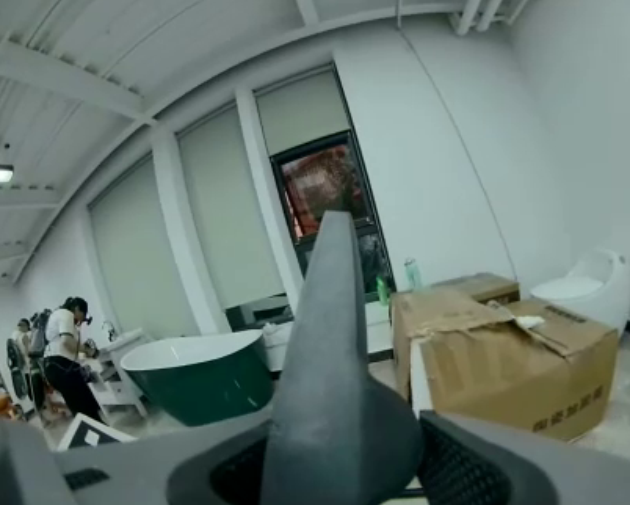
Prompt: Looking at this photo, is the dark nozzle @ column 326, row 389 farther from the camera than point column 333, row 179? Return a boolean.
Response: false

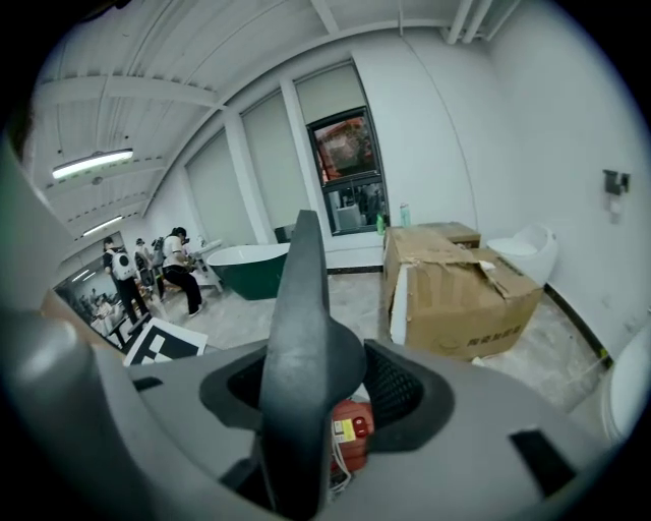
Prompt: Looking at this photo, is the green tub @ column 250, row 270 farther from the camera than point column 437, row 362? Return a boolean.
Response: true

